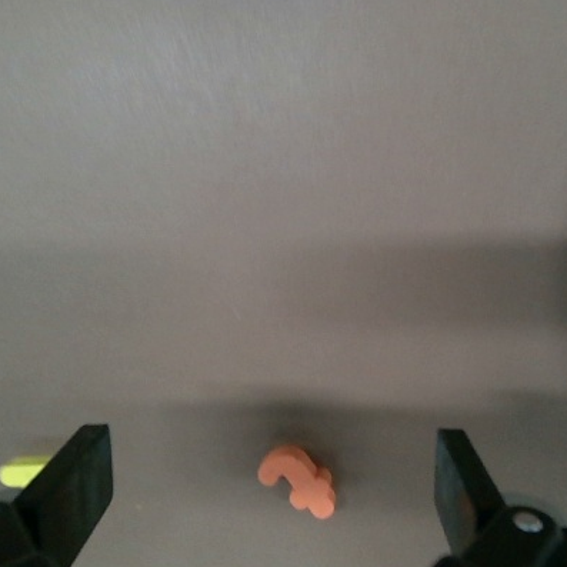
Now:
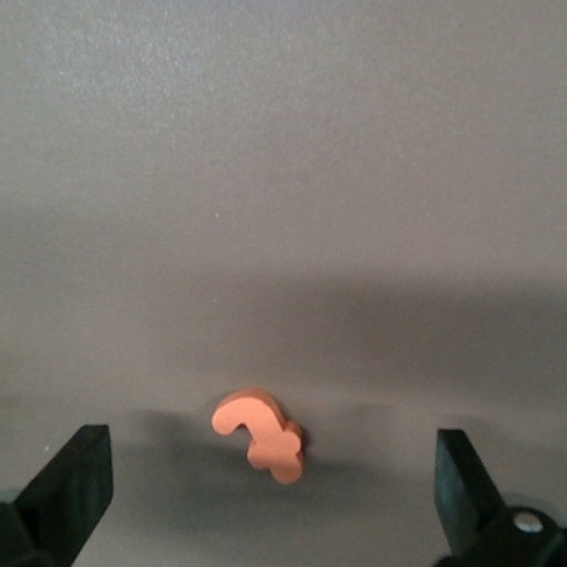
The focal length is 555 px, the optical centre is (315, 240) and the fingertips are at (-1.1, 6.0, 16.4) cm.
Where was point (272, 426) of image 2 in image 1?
[306, 475]
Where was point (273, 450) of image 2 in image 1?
[310, 494]
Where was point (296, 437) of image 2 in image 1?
[327, 482]
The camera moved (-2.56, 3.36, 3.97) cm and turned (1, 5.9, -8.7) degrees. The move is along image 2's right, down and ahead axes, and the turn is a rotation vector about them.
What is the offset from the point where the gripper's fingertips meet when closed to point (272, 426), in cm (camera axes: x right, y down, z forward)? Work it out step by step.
Match in image 1: (306, 475)
Lens distortion: small
Without the rotation = (306, 475) rotated by (-1, -5.9, 8.7) degrees = (211, 480)
Shift in x = 211 - 272 = -61 px
Pixels from centre = 211 - 315 = -104 px
Depth = (focal length · move right - pixels from centre · move ahead) / shift = (555 · (-2.56) - (-104) · 3.97) / (-61) = (-1420.8 - (-412.88)) / (-61) = -1007.92 / (-61) = 16.5 cm
Right of the camera = (x - centre x) · depth / focal length = (272 - 315) · 16.5 / 555 = -1.3 cm
Down from the camera = (y - centre y) · depth / focal length = (426 - 240) · 16.5 / 555 = 5.5 cm
From the fingertips = (right, down, depth) - fingertips = (-1.3, 5.5, 16.5) - (-1.1, 6.0, 16.4) = (-0.2, -0.5, 0.1) cm
Between the fingers? yes
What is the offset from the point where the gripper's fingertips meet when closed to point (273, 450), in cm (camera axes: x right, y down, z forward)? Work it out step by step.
Match in image 1: (310, 494)
Lens distortion: small
Without the rotation = (310, 494) rotated by (-1, -5.9, 8.7) degrees = (213, 500)
Shift in x = 213 - 273 = -60 px
Pixels from centre = 213 - 315 = -102 px
Depth = (focal length · move right - pixels from centre · move ahead) / shift = (555 · (-2.56) - (-102) · 3.97) / (-60) = (-1420.8 - (-404.94)) / (-60) = -1015.86 / (-60) = 16.9 cm
Right of the camera = (x - centre x) · depth / focal length = (273 - 315) · 16.9 / 555 = -1.3 cm
Down from the camera = (y - centre y) · depth / focal length = (450 - 240) · 16.9 / 555 = 6.4 cm
From the fingertips = (right, down, depth) - fingertips = (-1.3, 6.4, 16.9) - (-1.1, 6.0, 16.4) = (-0.2, 0.4, 0.5) cm
Between the fingers? maybe
